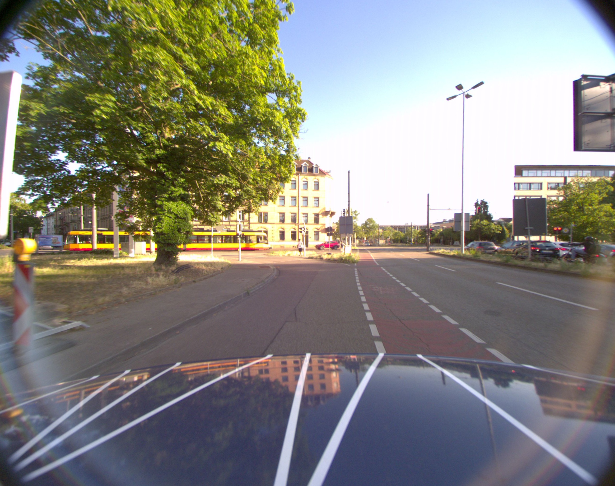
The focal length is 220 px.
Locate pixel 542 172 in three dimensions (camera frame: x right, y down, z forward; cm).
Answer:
(6498, -2038, 6009)

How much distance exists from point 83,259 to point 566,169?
99.7m

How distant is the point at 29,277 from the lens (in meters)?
7.93

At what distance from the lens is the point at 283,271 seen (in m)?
13.0

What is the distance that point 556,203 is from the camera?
2814 cm

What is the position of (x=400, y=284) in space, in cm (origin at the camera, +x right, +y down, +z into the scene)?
(351, 151, 829)

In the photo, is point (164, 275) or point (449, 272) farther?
point (449, 272)

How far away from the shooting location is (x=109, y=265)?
39.2 feet

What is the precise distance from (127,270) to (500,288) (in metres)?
14.7

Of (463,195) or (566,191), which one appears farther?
(566,191)

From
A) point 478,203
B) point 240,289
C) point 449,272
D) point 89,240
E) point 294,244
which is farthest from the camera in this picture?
point 478,203

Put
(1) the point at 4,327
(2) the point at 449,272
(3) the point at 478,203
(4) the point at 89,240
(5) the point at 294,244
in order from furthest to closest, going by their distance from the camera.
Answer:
(3) the point at 478,203, (5) the point at 294,244, (4) the point at 89,240, (2) the point at 449,272, (1) the point at 4,327

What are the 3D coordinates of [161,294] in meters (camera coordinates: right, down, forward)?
(-4.20, 1.40, 6.16)

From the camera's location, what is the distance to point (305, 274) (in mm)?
11305

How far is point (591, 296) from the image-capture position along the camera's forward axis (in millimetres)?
5962

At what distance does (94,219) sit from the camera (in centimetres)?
2002

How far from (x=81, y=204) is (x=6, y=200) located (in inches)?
3414

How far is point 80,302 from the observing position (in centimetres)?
499

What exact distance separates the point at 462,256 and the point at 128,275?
21556 mm

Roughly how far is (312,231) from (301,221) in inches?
117

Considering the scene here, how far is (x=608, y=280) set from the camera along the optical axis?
24.1 ft

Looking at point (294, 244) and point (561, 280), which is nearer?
point (561, 280)

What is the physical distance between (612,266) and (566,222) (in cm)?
2741
